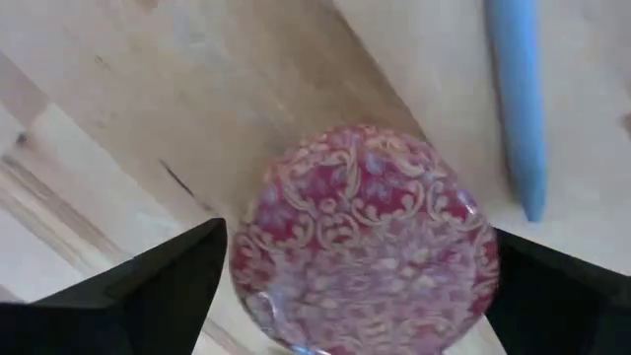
Depth reading at the red patterned ball located at (365, 237)? Answer: Maybe 3 inches.
